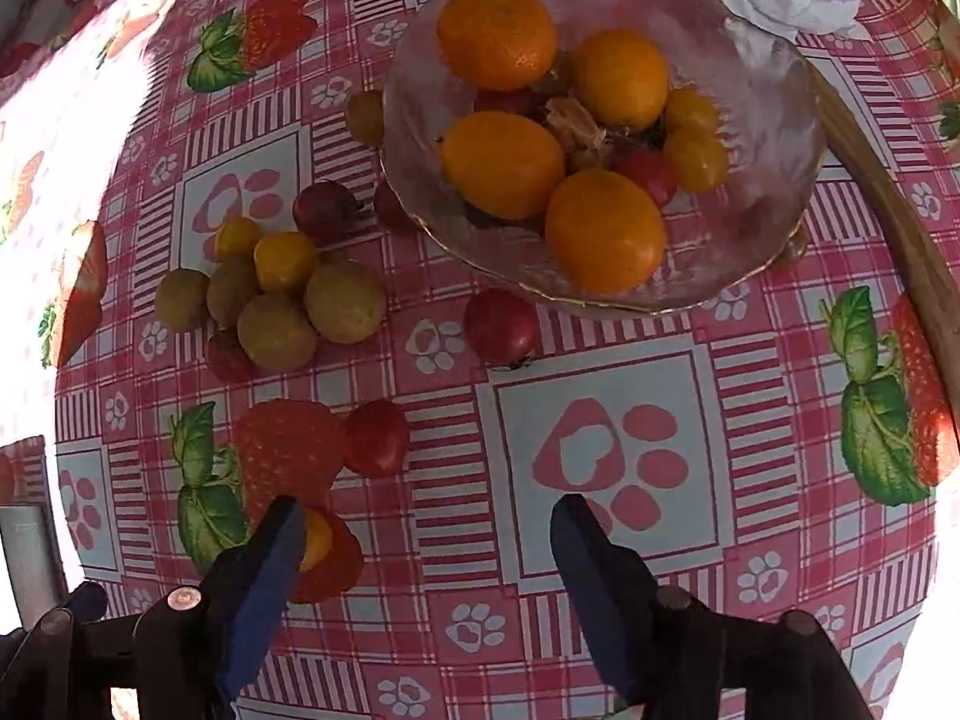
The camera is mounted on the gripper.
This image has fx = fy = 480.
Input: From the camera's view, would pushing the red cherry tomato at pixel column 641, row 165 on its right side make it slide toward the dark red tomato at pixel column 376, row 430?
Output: yes
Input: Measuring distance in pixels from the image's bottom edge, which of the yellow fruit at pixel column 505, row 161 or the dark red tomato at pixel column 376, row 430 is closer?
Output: the dark red tomato
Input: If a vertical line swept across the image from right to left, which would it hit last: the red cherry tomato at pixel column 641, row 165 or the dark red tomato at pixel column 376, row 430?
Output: the dark red tomato
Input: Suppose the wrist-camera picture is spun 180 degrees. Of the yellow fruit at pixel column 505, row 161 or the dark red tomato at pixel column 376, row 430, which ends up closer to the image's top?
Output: the dark red tomato
